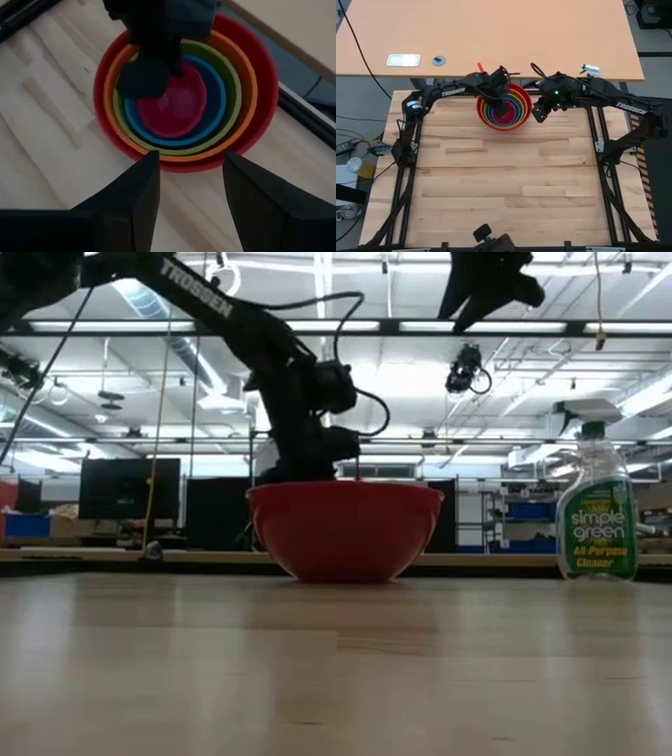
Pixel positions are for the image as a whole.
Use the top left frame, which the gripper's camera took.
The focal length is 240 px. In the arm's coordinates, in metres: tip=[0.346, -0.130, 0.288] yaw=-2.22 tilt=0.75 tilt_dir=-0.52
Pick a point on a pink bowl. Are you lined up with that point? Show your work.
Pink bowl: at (181, 107)
Spot straight below the gripper: (196, 200)
Gap right in the picture ≈ -0.018 m
Gap up in the picture ≈ 0.141 m
Picture right, in the arm's axes = (cos(yaw), sin(yaw)) = (cos(-2.22), sin(-2.22)) = (-0.605, -0.797)
Picture up, in the arm's axes = (-sin(yaw), cos(yaw)) = (0.797, -0.605)
Move = gap right · picture right + gap up · picture up = -0.018 · (-0.605, -0.797) + 0.141 · (0.797, -0.605) = (0.123, -0.071) m
Goal = tip + move = (0.346, -0.130) + (0.123, -0.071) = (0.469, -0.201) m
Distance to move = √(0.123² + (-0.071)²) = 0.142 m
Lined up (within 0.02 m)? 0.142 ≥ 0.02, so no
